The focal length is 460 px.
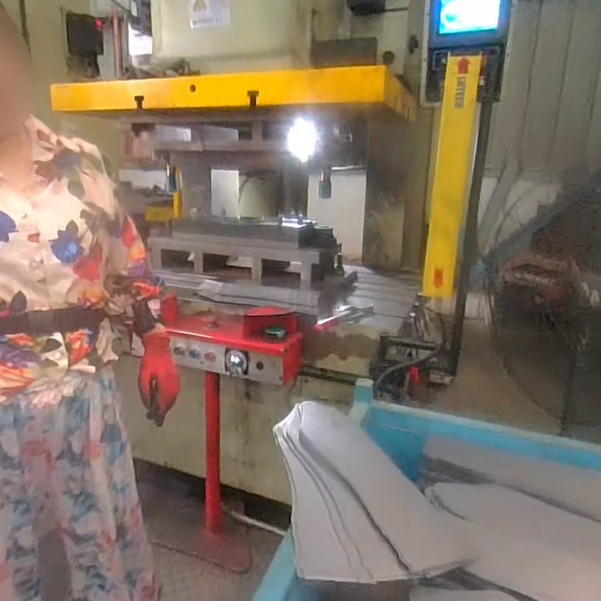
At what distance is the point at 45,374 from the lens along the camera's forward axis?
73.0 cm

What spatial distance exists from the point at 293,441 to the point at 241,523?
31.25 inches

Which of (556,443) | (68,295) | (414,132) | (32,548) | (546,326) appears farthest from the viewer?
(414,132)

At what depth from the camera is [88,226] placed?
2.539 feet

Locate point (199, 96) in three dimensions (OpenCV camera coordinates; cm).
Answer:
(-31.0, -62.4, 138.1)

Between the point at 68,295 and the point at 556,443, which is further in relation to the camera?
the point at 556,443

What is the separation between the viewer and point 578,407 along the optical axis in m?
1.730

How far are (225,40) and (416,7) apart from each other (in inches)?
26.48

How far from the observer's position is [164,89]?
1383 mm

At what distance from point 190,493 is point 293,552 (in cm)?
114.7

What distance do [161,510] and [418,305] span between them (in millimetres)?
1128

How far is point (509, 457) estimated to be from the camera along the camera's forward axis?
1.052 m

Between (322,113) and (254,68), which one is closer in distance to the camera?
(254,68)

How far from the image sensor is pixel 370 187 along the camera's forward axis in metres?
1.963

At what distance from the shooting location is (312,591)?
0.743 metres

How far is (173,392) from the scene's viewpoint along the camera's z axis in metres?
0.939

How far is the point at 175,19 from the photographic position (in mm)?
1439

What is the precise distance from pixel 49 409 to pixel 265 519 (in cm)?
99.3

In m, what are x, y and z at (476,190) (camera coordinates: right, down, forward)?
(0.419, -0.262, 1.107)

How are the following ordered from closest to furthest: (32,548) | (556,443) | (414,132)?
1. (32,548)
2. (556,443)
3. (414,132)

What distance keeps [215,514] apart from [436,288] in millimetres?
1003

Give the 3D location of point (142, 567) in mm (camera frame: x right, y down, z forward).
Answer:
(-342, 576, 1017)

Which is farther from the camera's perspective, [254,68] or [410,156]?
[410,156]
